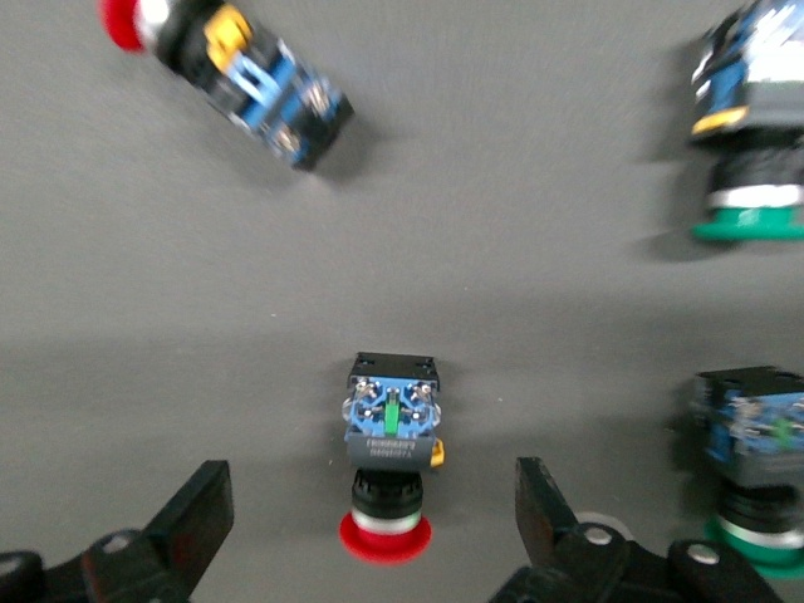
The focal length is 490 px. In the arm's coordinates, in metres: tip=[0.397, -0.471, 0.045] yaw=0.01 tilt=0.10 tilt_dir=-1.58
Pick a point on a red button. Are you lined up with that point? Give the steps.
Red button: at (392, 471)
Where the gripper would land: (377, 471)
Error right in the image: about 0.006 m
Error up in the image: about -0.001 m
Image right, in the arm's axes = (cos(yaw), sin(yaw)) = (cos(0.01), sin(0.01)) = (1.000, 0.010)
Image up, in the arm's axes = (-sin(yaw), cos(yaw)) = (-0.010, 1.000)
Move = error right * image right + error up * image up = 0.006 * (1.000, 0.010) + (-0.001) * (-0.010, 1.000) = (0.006, -0.001) m
Goal = tip + move = (0.397, -0.471) + (0.006, -0.001) = (0.403, -0.472) m
Distance to move = sqrt(0.006^2 + (-0.001)^2) = 0.006 m
Lined up (within 0.02 m)? 0.006 < 0.02, so yes
